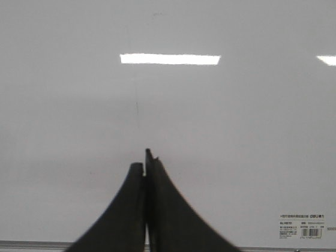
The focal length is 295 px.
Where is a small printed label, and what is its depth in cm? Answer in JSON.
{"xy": [301, 226], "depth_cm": 32.6}
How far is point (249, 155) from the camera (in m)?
0.318
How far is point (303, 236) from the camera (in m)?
0.327
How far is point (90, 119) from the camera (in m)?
0.316
